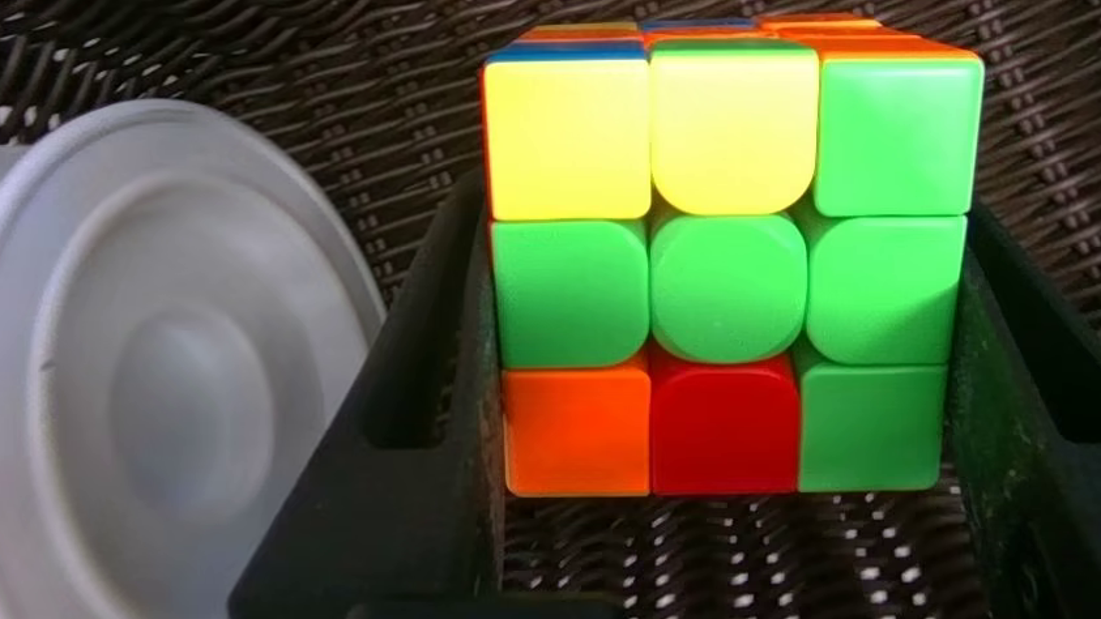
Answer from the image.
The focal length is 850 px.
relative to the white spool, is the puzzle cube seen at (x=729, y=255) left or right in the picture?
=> right
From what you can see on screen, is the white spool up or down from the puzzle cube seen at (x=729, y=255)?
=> down
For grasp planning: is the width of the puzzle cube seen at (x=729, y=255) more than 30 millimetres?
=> no
